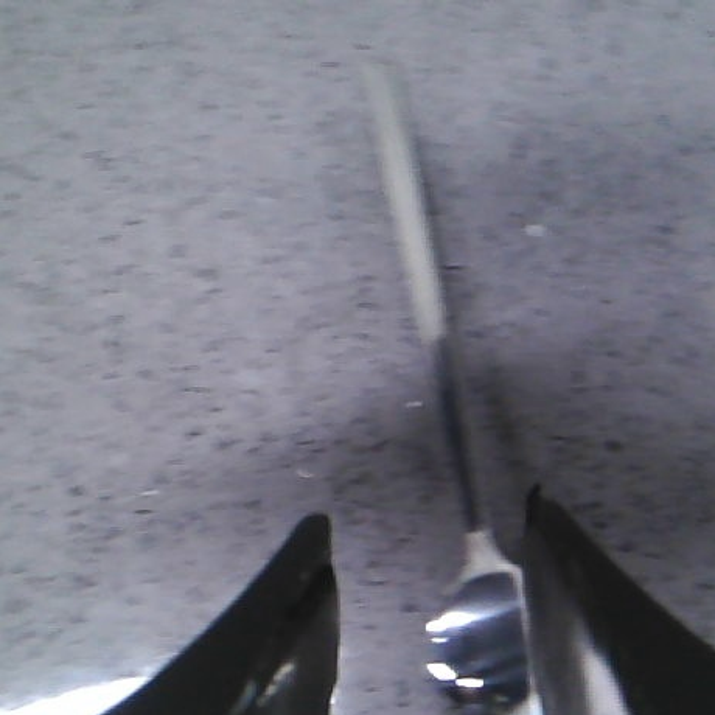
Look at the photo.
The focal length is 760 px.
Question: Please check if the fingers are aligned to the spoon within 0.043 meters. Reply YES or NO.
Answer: NO

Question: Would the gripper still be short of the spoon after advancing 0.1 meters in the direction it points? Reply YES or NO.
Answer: NO

